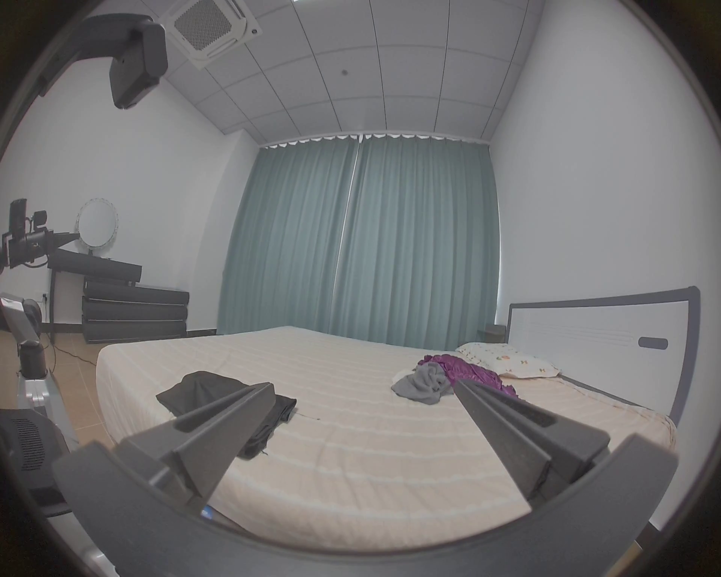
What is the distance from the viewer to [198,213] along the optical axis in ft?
6.420

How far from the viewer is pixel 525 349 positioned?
111.8cm

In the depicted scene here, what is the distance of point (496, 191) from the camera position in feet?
5.926

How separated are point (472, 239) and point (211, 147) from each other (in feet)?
11.836

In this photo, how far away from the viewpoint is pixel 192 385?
38.1 cm

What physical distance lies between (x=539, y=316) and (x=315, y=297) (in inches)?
78.10

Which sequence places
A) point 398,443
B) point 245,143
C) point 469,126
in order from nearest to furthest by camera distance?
point 398,443, point 469,126, point 245,143

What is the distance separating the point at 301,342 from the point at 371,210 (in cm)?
152.6

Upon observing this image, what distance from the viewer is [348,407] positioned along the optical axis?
1.701 ft

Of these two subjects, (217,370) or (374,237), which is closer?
(217,370)

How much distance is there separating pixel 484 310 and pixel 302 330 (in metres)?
1.767

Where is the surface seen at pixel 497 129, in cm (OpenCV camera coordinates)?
(161.1, -186.9, 158.7)

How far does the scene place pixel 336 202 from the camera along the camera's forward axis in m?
2.113

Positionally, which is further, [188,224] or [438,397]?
[188,224]

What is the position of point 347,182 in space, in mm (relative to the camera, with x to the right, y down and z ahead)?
(-152, -1254, 2118)

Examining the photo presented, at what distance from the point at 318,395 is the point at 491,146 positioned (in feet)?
9.887

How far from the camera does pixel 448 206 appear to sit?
6.191 feet

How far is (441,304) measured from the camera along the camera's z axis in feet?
5.960

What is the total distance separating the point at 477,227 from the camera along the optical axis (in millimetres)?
1816

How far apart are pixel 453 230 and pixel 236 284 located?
2666 millimetres

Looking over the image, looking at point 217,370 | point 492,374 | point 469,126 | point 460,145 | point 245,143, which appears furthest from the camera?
point 245,143

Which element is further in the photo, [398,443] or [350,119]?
[350,119]

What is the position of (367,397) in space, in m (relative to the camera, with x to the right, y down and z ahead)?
(0.023, 0.360, 0.595)
